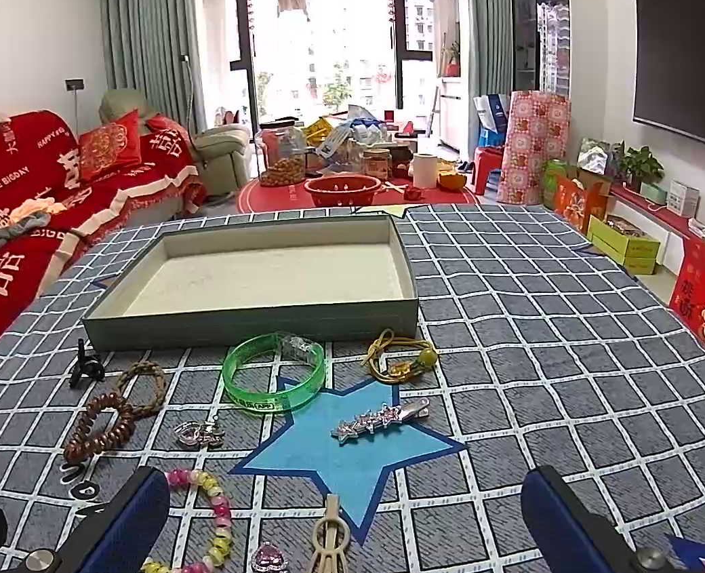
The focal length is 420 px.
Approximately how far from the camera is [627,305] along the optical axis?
36.8 cm

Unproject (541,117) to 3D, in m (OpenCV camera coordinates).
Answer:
(1.197, -1.122, 2.333)

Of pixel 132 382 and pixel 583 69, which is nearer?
pixel 132 382

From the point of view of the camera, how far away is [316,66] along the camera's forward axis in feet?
14.054

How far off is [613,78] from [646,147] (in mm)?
579

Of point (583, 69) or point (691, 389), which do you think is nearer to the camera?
point (691, 389)

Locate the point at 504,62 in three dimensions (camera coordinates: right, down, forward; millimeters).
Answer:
(1264, -1944, 3019)

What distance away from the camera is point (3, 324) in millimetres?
764

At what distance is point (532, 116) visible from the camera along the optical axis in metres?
2.345

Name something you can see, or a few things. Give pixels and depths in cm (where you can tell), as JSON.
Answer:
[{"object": "small pink-stoned silver pendant", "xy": [272, 567], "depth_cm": 15.5}, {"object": "pastel pink-and-yellow beaded bracelet", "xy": [213, 530]}, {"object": "cream plastic hair clip", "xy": [329, 550], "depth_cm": 16.6}]

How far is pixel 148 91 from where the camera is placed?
2.959 meters

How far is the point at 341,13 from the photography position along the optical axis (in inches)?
156.67

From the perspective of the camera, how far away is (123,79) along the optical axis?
287.6 cm

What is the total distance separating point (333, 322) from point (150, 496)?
238 millimetres

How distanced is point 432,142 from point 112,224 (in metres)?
4.086

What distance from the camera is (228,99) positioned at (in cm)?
434.4

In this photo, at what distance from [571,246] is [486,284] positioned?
0.196 meters

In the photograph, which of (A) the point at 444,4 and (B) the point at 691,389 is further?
(A) the point at 444,4
